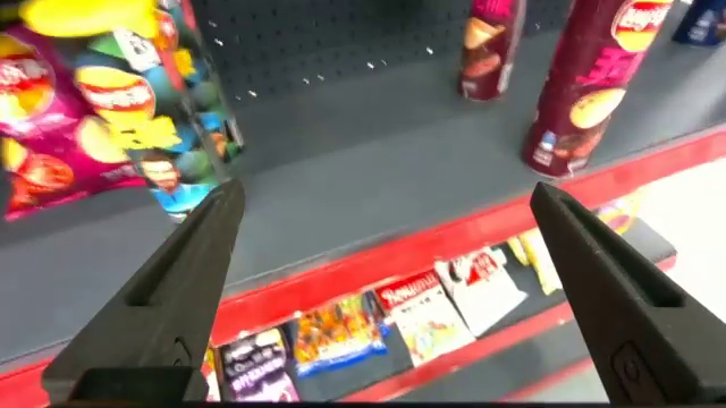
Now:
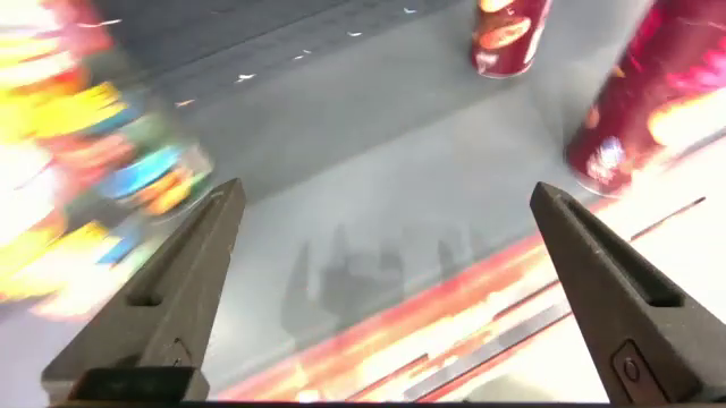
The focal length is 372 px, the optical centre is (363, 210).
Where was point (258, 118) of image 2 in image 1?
[288, 114]
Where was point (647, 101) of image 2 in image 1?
[565, 97]
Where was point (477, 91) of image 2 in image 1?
[462, 110]
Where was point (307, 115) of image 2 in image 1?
[328, 115]
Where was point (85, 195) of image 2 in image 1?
[183, 95]
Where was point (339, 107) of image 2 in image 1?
[353, 112]
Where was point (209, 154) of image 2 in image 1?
[247, 134]
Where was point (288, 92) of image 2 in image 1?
[315, 100]
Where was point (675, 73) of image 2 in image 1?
[579, 74]
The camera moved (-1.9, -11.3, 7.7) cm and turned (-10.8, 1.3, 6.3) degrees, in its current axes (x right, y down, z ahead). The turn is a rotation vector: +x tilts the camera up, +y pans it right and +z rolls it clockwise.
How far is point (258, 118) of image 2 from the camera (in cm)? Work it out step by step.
Same point in image 1: (288, 114)
Lens distortion: small
Without the rotation = (288, 114) rotated by (10.8, -1.3, -6.3) degrees = (259, 44)
Shift in y = 44 - 118 = -74 px
Pixels from centre = 44 - 210 = -166 px
Depth = (focal length × move down - pixels from centre × move ahead) / shift = (372 × (-11.3) - (-166) × 7.7) / (-74) = (-4203.6 - (-1278.2)) / (-74) = -2925.4 / (-74) = 39.5 cm
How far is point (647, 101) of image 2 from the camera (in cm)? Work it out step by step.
Same point in image 1: (565, 97)
Lens distortion: small
Without the rotation = (565, 97) rotated by (10.8, -1.3, -6.3) degrees = (552, -7)
Shift in y = -7 - 101 = -108 px
Pixels from centre = -7 - 210 = -217 px
Depth = (focal length × move down - pixels from centre × move ahead) / shift = (372 × (-11.3) - (-217) × 7.7) / (-108) = (-4203.6 - (-1670.9)) / (-108) = -2532.7 / (-108) = 23.5 cm
